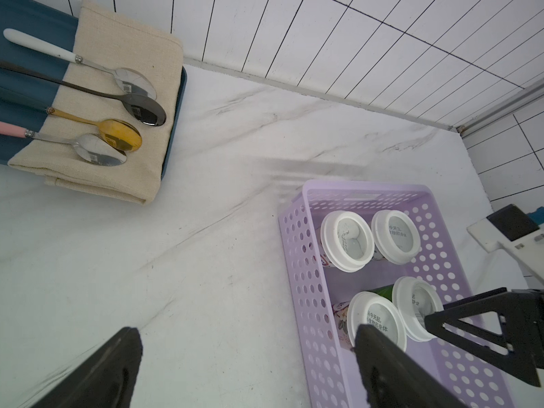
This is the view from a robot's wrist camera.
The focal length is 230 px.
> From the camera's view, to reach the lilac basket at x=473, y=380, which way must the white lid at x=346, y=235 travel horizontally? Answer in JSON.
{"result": "right"}
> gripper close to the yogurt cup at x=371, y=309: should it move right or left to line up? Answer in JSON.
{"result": "right"}
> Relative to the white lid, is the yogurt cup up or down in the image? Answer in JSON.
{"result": "down"}
